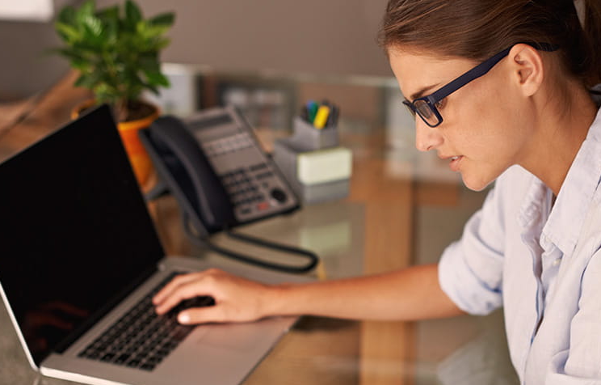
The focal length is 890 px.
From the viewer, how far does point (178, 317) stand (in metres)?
1.23

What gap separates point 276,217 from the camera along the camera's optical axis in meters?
1.56

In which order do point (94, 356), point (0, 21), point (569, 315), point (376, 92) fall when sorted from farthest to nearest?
point (0, 21), point (376, 92), point (94, 356), point (569, 315)

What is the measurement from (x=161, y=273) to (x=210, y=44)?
5.33 feet

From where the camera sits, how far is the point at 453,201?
1602mm

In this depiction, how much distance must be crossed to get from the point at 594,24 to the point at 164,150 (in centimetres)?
82

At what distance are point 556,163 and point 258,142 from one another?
0.74 meters

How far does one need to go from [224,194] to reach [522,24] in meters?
0.71

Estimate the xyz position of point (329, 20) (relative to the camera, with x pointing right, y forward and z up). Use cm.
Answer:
(9, 280, 54)

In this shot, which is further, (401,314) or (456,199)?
(456,199)

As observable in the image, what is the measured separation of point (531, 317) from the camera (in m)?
1.07

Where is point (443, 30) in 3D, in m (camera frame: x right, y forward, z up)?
(0.15, 0.91, 0.17)

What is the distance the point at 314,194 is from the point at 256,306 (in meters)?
0.41

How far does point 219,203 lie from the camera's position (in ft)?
4.91

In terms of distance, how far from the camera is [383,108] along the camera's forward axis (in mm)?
1994

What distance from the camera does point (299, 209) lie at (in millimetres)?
1574

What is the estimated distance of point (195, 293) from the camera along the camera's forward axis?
125 centimetres

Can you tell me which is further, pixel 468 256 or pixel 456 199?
pixel 456 199

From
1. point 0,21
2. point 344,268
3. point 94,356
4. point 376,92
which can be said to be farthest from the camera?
point 0,21

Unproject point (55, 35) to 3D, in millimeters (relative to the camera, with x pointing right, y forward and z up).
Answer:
(-785, 2908, 503)

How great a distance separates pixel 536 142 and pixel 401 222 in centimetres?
54

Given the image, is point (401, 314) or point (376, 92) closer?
point (401, 314)

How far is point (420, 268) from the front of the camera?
128 centimetres
